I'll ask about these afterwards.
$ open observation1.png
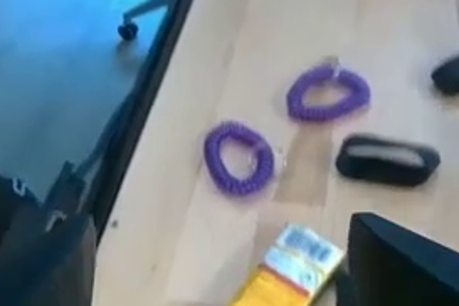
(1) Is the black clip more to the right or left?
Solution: right
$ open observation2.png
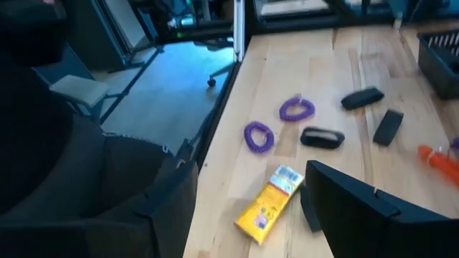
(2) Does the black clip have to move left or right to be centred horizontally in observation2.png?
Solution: left
